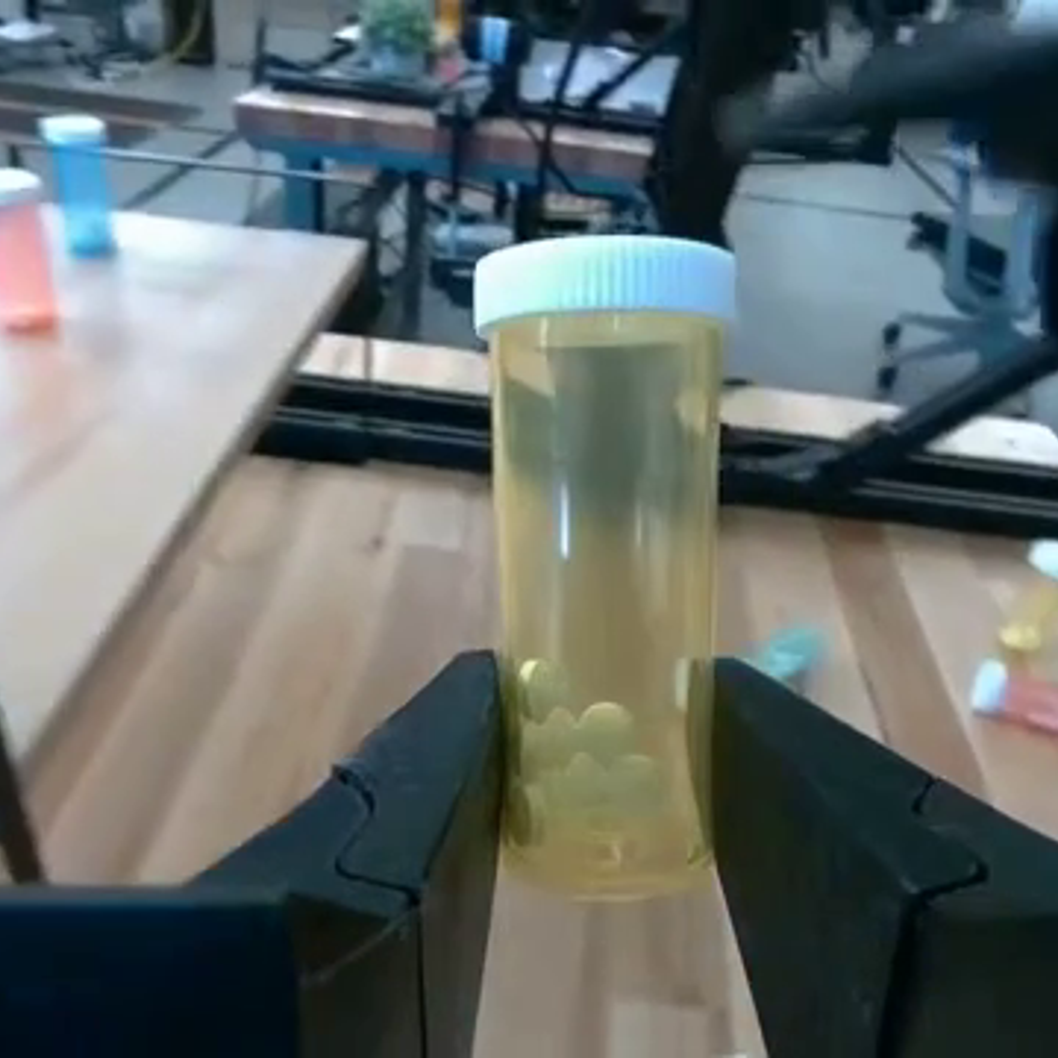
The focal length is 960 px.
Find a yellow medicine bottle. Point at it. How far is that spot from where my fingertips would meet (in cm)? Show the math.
Where the fingertips would meet: pixel (618, 703), depth ≈ 11.0 cm
Yellow medicine bottle: pixel (603, 307), depth ≈ 9.1 cm
Ahead = object depth − fingertip depth = 9.1 − 11.0 = -1.9 cm
Right of the fingertips ≈ -0.3 cm
Down from the fingertips ≈ -4.1 cm
Distance = √(ahead² + right² + down²) = √((-1.9)² + (-0.3)² + (-4.1)²) = 4.5 cm
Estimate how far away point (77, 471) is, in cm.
31.4
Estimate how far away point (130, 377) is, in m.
0.37
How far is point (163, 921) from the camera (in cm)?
3.4
